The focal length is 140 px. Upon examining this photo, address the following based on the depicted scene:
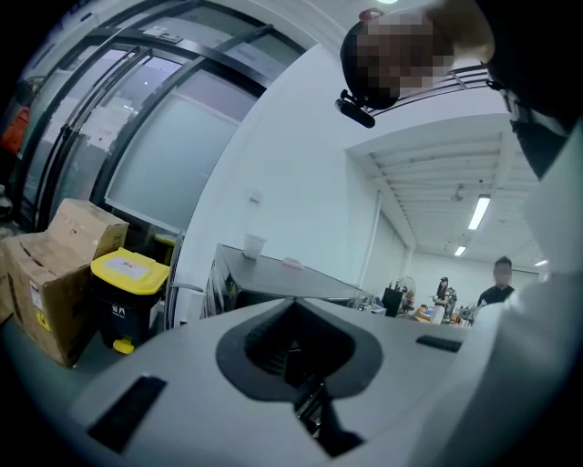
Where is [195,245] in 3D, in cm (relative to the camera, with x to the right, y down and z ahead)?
(-63.6, 8.4, 79.2)

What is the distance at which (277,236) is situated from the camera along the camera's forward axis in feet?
3.729

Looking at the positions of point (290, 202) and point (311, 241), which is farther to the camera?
point (311, 241)

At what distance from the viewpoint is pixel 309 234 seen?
132.1cm

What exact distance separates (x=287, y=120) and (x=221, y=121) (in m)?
0.644

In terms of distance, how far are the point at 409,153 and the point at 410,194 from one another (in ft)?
3.485

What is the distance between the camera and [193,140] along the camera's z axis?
0.930 m

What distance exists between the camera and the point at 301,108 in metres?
1.125

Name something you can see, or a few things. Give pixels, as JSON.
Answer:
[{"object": "person", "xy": [499, 283]}]

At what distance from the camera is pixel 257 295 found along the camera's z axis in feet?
0.754

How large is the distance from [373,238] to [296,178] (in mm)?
1642

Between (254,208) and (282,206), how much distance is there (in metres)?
0.246

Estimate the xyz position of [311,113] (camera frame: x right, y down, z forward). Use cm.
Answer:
(21.7, -130.3, 120.5)

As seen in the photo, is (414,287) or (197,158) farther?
(414,287)

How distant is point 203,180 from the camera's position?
3.402 ft

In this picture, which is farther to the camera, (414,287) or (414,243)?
(414,243)

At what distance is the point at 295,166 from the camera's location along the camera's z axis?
3.825 feet

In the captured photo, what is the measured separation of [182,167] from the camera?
92.3cm
